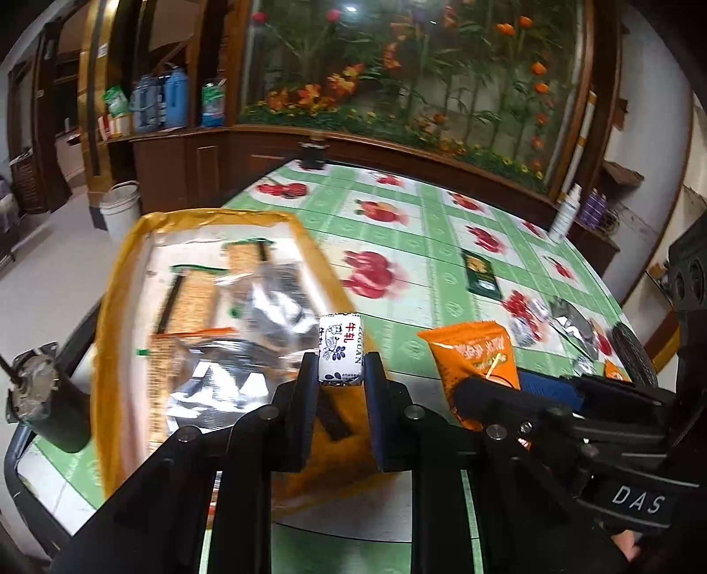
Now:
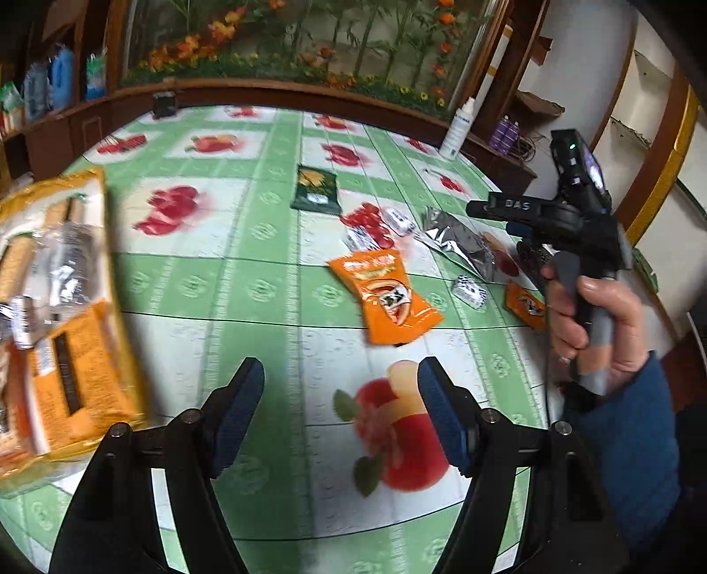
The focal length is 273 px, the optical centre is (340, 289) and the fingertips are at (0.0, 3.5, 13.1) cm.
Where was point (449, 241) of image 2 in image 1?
[573, 328]
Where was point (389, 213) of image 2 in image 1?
[534, 302]
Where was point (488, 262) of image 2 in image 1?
[594, 344]
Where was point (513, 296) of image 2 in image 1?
[608, 372]
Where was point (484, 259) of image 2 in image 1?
[592, 342]
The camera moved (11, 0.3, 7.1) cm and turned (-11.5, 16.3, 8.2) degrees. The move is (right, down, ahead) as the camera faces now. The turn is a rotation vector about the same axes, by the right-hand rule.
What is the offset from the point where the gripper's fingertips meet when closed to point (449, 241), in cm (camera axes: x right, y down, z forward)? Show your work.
In image 1: (573, 328)
Lens distortion: too large to triangulate
Depth by eye ≈ 27.1 cm
Right of the camera ≈ 11.6 cm
Down from the camera ≈ -5.1 cm
From the fingertips = (right, down, depth) − fingertips = (11.6, -5.1, 27.1) − (0.0, 3.5, 13.1) = (11.6, -8.6, 14.0) cm
If I closed now, would that point be between the fingertips? no
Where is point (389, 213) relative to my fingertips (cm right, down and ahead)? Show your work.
In image 1: (534, 302)
Lens distortion: too large to triangulate
Depth by eye ≈ 28.4 cm
Right of the camera ≈ 5.4 cm
Down from the camera ≈ -8.3 cm
From the fingertips = (right, down, depth) − fingertips = (5.4, -8.3, 28.4) − (0.0, 3.5, 13.1) = (5.4, -11.8, 15.3) cm
If I closed now, would that point be between the fingertips? no
